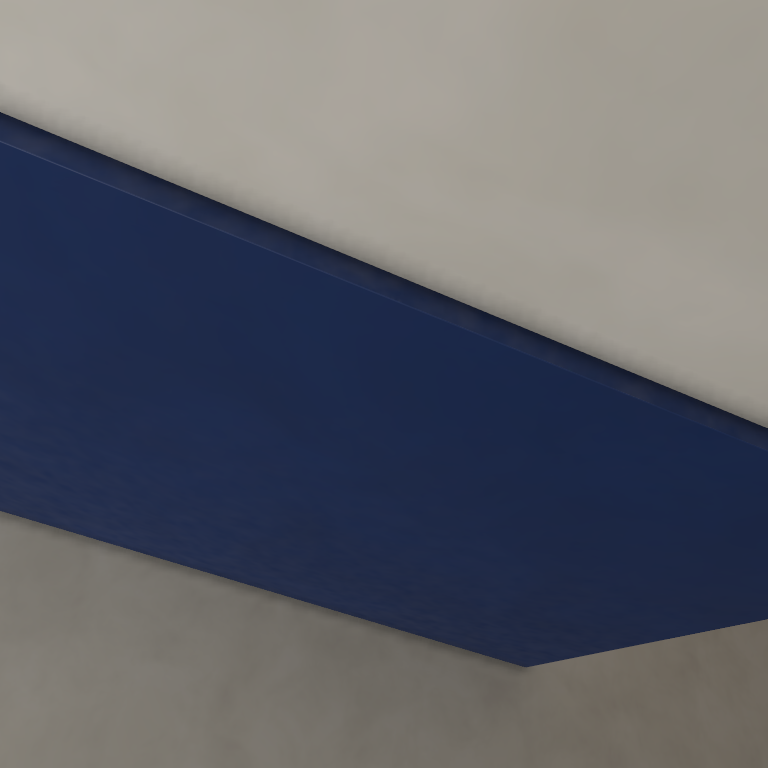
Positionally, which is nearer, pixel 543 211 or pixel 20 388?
pixel 543 211

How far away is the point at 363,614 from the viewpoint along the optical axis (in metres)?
2.04

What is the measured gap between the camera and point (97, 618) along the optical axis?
182.5cm

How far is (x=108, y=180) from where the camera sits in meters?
0.69

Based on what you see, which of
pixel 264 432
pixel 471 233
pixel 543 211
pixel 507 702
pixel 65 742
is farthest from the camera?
pixel 507 702

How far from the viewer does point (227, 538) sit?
165.7 centimetres

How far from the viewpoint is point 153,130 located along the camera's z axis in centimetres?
66.6

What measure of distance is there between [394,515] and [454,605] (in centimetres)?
60.1

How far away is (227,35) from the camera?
56.4 centimetres

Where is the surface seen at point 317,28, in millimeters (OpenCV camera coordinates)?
(-59, -317, 543)

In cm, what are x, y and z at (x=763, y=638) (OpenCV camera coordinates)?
(164.4, 110.2, 263.7)

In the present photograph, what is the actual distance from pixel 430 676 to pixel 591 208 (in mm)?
1862

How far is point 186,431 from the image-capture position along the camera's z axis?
1167mm

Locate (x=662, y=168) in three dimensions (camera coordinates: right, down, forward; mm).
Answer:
(268, -208, 587)

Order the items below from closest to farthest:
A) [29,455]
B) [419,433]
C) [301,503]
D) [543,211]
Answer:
1. [543,211]
2. [419,433]
3. [301,503]
4. [29,455]

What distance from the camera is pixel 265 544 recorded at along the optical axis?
5.363ft

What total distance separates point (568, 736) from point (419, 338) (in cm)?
195.7

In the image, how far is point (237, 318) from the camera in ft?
2.77

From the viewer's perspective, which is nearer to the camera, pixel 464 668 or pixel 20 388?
pixel 20 388

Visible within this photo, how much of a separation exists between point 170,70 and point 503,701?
85.35 inches

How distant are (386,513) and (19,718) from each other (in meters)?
1.23

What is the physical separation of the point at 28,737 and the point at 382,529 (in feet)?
3.82

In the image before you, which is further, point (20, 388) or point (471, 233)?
point (20, 388)
